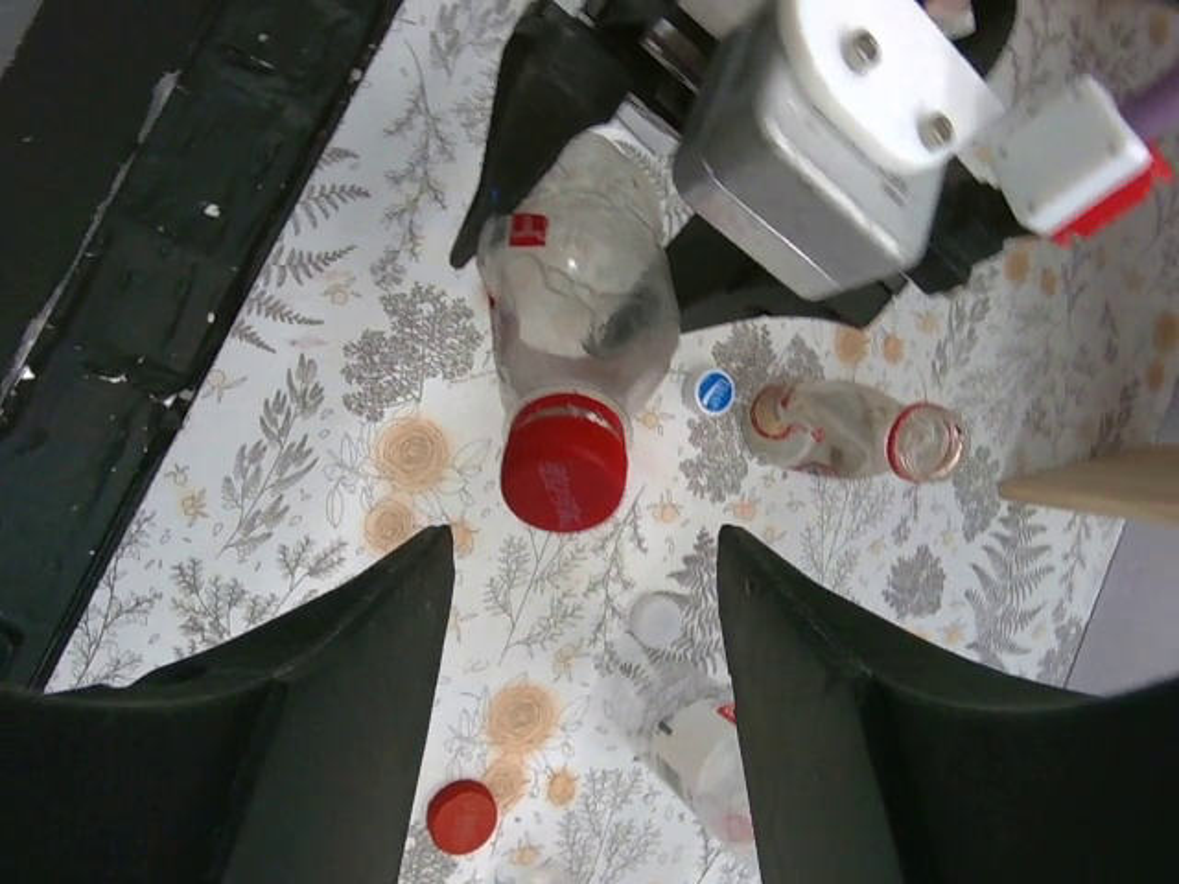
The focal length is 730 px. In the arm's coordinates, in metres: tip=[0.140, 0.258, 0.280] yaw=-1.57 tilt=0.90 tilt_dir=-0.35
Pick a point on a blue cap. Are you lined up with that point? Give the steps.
Blue cap: at (715, 389)
Where the gripper would land if lowered vertically: (543, 526)
Gap right in the picture ≈ 0.192 m
Gap up in the picture ≈ 0.043 m
Picture right, in the arm's axes = (cos(yaw), sin(yaw)) = (cos(-1.57), sin(-1.57)) = (0.001, -1.000)
Picture up, in the arm's axes = (-sin(yaw), cos(yaw)) = (1.000, 0.001)
Move = gap right · picture right + gap up · picture up = 0.192 · (0.001, -1.000) + 0.043 · (1.000, 0.001) = (0.043, -0.192) m
Goal = tip + move = (0.140, 0.258) + (0.043, -0.192) = (0.183, 0.066) m
Distance to move = √(0.043² + (-0.192)²) = 0.197 m
Lined up (within 0.02 m)? 0.197 ≥ 0.02, so no
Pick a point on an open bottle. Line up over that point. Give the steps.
Open bottle: at (691, 735)
Where the gripper would land if lowered vertically: (543, 526)
Gap right in the picture ≈ 0.140 m
Gap up in the picture ≈ -0.142 m
Picture right, in the arm's axes = (cos(yaw), sin(yaw)) = (cos(-1.57), sin(-1.57)) = (0.001, -1.000)
Picture up, in the arm's axes = (-sin(yaw), cos(yaw)) = (1.000, 0.001)
Move = gap right · picture right + gap up · picture up = 0.140 · (0.001, -1.000) + (-0.142) · (1.000, 0.001) = (-0.142, -0.140) m
Goal = tip + move = (0.140, 0.258) + (-0.142, -0.140) = (-0.002, 0.118) m
Distance to move = √((-0.142)² + (-0.140)²) = 0.199 m
Lined up before the move (within 0.02 m)? 0.199 ≥ 0.02, so no
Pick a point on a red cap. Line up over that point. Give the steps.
Red cap: at (562, 461)
Where the gripper would land if lowered vertically: (543, 526)
Gap right in the picture ≈ 0.000 m
Gap up in the picture ≈ 0.016 m
Picture right, in the arm's axes = (cos(yaw), sin(yaw)) = (cos(-1.57), sin(-1.57)) = (0.001, -1.000)
Picture up, in the arm's axes = (-sin(yaw), cos(yaw)) = (1.000, 0.001)
Move = gap right · picture right + gap up · picture up = 0.000 · (0.001, -1.000) + 0.016 · (1.000, 0.001) = (0.016, 0.000) m
Goal = tip + move = (0.140, 0.258) + (0.016, 0.000) = (0.156, 0.258) m
Distance to move = √(0.016² + 0.000²) = 0.016 m
Lined up before the move (within 0.02 m)? 0.016 < 0.02, so yes
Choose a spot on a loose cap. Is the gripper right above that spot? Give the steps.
Loose cap: at (461, 814)
Where the gripper would land if lowered vertically: (543, 526)
Gap right in the picture ≈ 0.034 m (as if seen from straight overhead; perspective puts the point's pixel left of the landing spot)
Gap up in the picture ≈ -0.201 m
Picture right, in the arm's axes = (cos(yaw), sin(yaw)) = (cos(-1.57), sin(-1.57)) = (0.001, -1.000)
Picture up, in the arm's axes = (-sin(yaw), cos(yaw)) = (1.000, 0.001)
Move = gap right · picture right + gap up · picture up = 0.034 · (0.001, -1.000) + (-0.201) · (1.000, 0.001) = (-0.201, -0.034) m
Goal = tip + move = (0.140, 0.258) + (-0.201, -0.034) = (-0.061, 0.224) m
Distance to move = √((-0.201)² + (-0.034)²) = 0.204 m
Lined up (within 0.02 m)? 0.204 ≥ 0.02, so no
